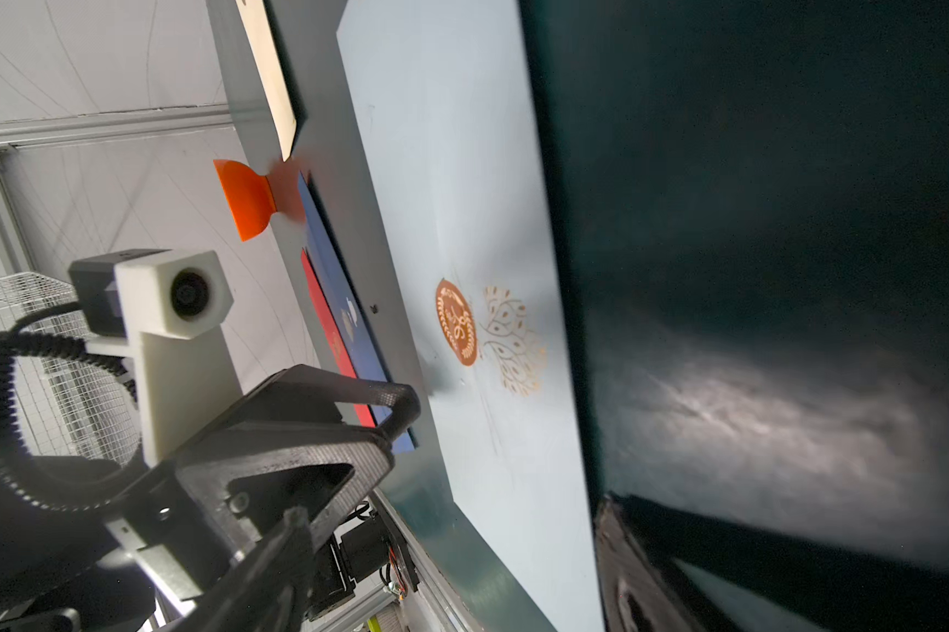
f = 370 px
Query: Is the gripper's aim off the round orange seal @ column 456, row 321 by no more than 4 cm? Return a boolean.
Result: True
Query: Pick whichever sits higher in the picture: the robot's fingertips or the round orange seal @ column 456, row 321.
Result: The round orange seal @ column 456, row 321
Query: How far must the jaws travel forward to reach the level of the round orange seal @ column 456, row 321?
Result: 2 in
